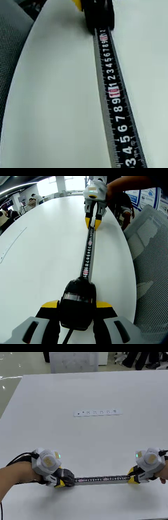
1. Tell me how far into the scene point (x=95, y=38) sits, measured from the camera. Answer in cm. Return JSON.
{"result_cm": 24.4}
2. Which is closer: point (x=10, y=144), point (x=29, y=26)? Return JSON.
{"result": "point (x=10, y=144)"}
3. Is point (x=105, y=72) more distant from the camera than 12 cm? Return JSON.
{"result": true}
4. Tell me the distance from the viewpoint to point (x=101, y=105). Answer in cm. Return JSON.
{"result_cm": 17.0}
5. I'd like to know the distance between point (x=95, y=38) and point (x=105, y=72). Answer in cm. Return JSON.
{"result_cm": 7.8}
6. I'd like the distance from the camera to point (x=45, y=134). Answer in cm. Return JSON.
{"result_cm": 17.2}
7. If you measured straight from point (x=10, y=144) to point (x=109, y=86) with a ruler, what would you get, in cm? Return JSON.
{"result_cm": 13.3}
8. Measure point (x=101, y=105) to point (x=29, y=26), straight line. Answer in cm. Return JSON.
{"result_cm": 31.0}
